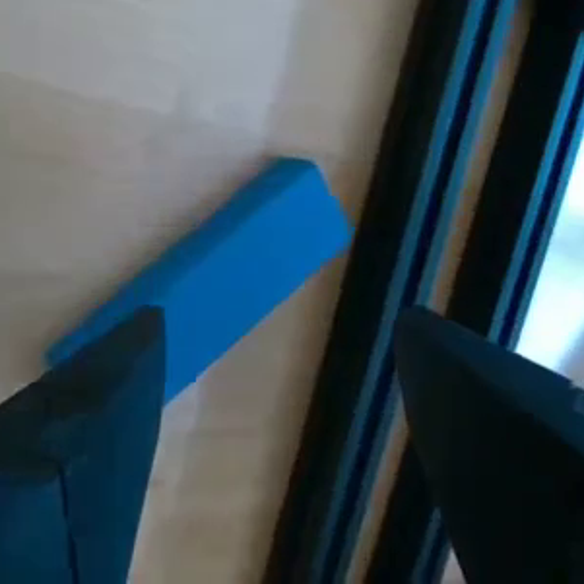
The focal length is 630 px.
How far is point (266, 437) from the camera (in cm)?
22.3
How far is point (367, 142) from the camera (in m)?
0.21
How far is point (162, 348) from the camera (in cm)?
9.4
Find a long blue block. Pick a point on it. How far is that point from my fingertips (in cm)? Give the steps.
Where the fingertips would meet: at (290, 344), depth ≈ 10.9 cm
Long blue block: at (241, 262), depth ≈ 18.4 cm
Ahead = object depth - fingertip depth = 18.4 - 10.9 = 7.5 cm
Right of the fingertips ≈ -0.7 cm
Down from the fingertips ≈ -1.1 cm
Total distance = √(ahead² + right² + down²) = √(7.5² + (-0.7)² + (-1.1)²) = 7.6 cm
